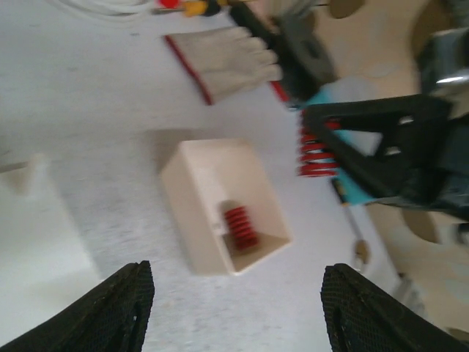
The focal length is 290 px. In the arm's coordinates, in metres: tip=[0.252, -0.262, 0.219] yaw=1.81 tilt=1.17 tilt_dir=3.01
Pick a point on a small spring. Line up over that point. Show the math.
Small spring: pixel (245, 237)
Going straight down, the gripper lands at: (74, 330)
Error right in the image ≈ 0.159 m
Error up in the image ≈ 0.112 m
Image right, in the arm's axes = (cos(yaw), sin(yaw)) = (cos(1.81), sin(1.81)) = (-0.237, 0.972)
Image up, in the arm's axes = (-sin(yaw), cos(yaw)) = (-0.972, -0.237)
Move = error right × image right + error up × image up = 0.159 × (-0.237, 0.972) + 0.112 × (-0.972, -0.237) = (-0.147, 0.128) m
Target = tip + move = (0.252, -0.262) + (-0.147, 0.128) = (0.105, -0.134) m
Distance to move = √((-0.147)² + 0.128²) = 0.195 m
Lined up before the move (within 0.02 m)? 0.195 ≥ 0.02, so no
